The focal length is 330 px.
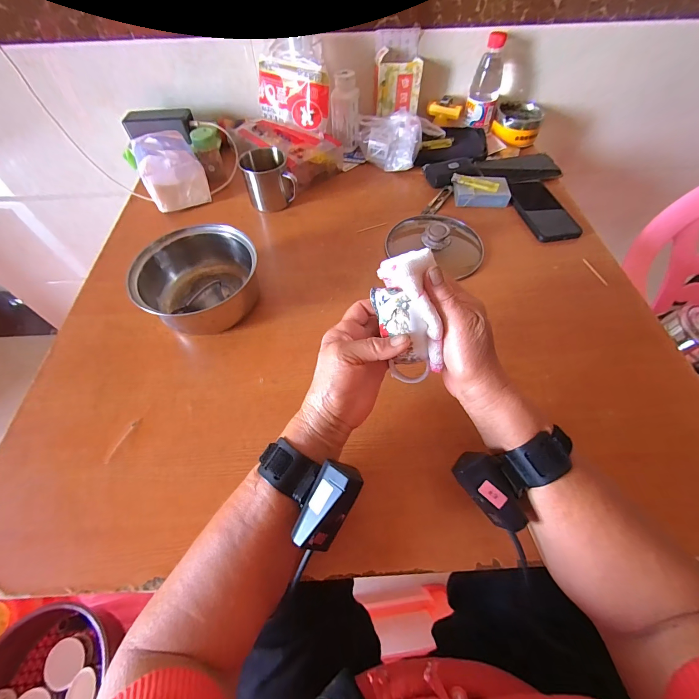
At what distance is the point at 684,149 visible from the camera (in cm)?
90.3

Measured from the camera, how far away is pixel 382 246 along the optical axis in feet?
1.800

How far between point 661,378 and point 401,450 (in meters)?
0.338

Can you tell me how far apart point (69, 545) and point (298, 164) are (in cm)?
62.4

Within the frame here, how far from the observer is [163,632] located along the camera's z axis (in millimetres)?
240

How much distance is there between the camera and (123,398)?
1.354 feet

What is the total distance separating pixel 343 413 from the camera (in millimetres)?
298

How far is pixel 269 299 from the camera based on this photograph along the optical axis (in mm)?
500

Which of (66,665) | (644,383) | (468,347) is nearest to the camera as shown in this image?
(468,347)

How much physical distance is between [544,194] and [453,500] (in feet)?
1.884

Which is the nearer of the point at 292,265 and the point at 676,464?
the point at 676,464

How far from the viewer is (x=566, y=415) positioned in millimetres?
386

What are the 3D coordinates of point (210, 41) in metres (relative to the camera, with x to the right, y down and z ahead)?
(-0.268, -0.596, 0.634)

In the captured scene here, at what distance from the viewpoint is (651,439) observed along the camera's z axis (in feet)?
1.220

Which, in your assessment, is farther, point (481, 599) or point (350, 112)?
point (350, 112)

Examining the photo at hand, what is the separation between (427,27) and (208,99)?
1.524ft

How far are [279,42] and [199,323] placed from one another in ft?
1.788

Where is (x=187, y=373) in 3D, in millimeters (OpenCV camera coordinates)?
(-215, 32, 433)

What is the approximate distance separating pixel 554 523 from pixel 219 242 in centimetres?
50.5

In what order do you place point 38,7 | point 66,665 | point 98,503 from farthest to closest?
point 38,7, point 66,665, point 98,503

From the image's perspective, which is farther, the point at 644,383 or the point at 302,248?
the point at 302,248

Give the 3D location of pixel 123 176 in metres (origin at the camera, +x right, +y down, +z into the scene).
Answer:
(-0.548, -0.419, 0.794)

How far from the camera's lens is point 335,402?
0.956 ft
